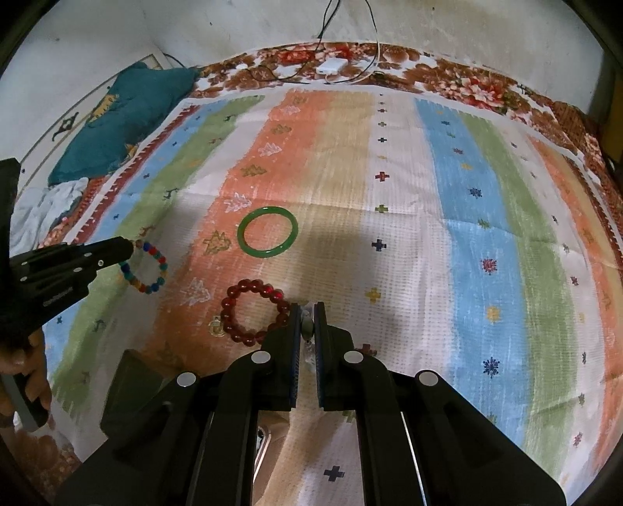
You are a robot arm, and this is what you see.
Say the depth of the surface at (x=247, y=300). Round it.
That's 9 inches.

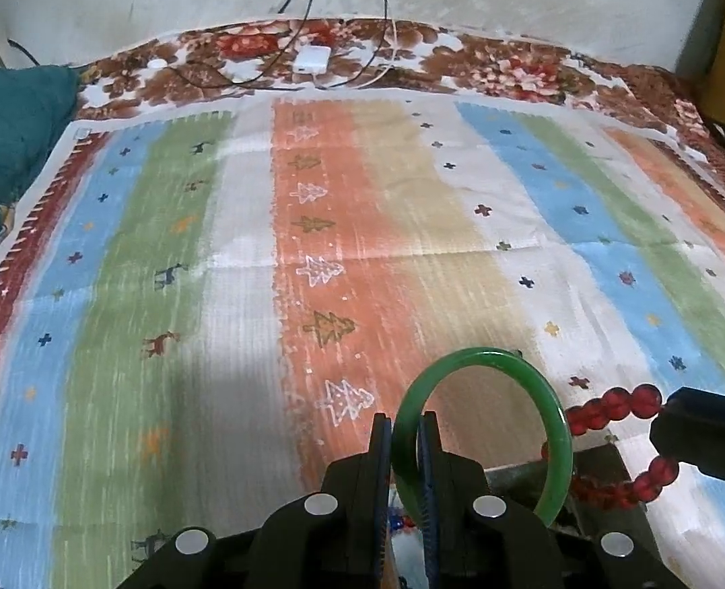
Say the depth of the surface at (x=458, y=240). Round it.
That's 17 inches.

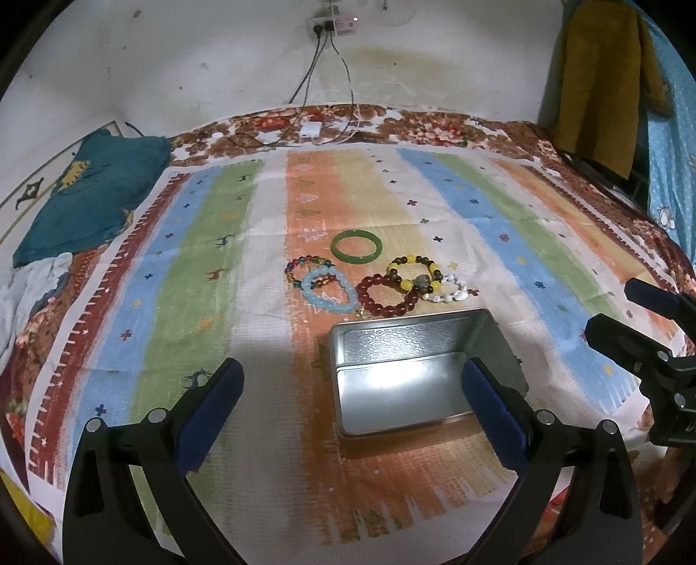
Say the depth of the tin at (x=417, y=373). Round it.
That's 10 inches.

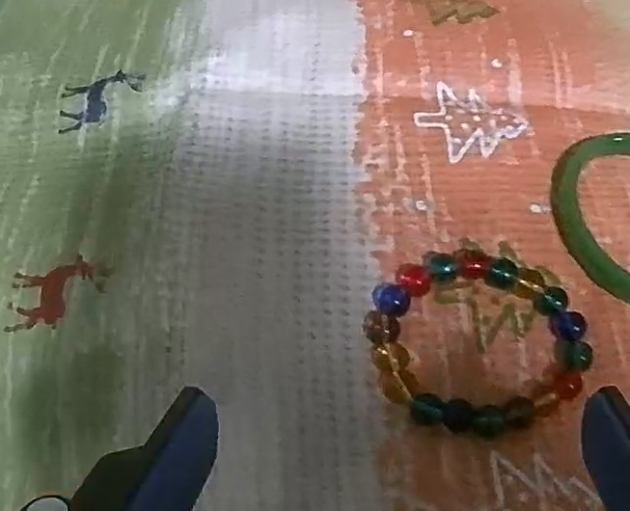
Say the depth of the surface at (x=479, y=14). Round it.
That's 9 inches.

